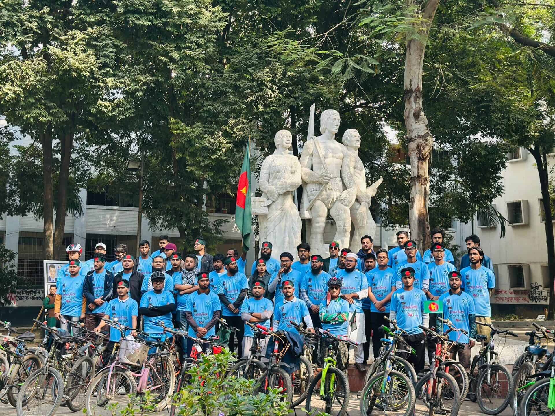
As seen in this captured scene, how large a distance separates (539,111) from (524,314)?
48.8 feet

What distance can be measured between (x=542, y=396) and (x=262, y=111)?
1432 centimetres

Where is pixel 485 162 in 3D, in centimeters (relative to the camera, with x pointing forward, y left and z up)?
(2300, -648, 142)

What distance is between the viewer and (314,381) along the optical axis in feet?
27.8

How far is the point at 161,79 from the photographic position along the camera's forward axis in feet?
66.5

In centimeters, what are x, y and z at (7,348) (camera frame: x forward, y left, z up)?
(927, 339, -177)

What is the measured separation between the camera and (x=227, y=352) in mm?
6250

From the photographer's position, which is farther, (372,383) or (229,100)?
(229,100)

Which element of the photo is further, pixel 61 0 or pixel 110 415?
pixel 61 0

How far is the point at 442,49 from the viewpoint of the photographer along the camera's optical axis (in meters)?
21.8

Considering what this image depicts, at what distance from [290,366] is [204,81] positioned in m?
13.0

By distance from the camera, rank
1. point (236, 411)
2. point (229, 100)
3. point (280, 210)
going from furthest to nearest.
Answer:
point (229, 100) → point (280, 210) → point (236, 411)

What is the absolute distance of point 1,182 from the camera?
2381cm

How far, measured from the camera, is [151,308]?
10.0m

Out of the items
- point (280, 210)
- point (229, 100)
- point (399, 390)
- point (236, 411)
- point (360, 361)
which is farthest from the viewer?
point (229, 100)

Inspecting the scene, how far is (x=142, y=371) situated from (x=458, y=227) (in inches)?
1313

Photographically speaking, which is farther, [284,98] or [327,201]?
[284,98]

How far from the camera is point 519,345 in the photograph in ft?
38.3

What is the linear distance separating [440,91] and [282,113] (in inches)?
174

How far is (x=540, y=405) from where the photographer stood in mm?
7445

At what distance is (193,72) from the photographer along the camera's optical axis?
2033 cm

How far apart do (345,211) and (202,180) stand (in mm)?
9020

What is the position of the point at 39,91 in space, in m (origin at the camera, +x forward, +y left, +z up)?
(19.23, 6.19, 3.04)
